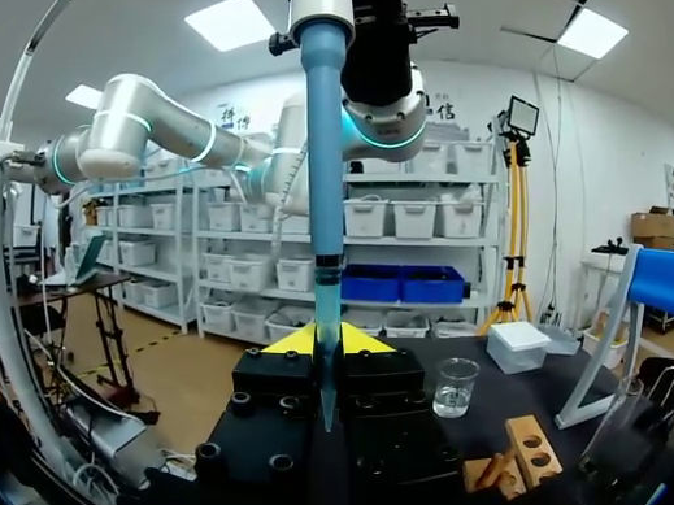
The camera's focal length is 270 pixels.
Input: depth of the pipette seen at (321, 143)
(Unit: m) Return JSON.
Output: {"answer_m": 0.08}
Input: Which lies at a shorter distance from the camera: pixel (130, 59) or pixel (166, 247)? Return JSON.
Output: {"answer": "pixel (130, 59)"}
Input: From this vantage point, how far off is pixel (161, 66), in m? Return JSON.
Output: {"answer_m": 1.92}
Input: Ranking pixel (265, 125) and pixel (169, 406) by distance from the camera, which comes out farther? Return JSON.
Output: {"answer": "pixel (265, 125)"}
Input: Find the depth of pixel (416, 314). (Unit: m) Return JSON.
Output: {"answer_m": 2.14}
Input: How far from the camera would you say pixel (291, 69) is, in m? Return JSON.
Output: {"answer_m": 2.34}
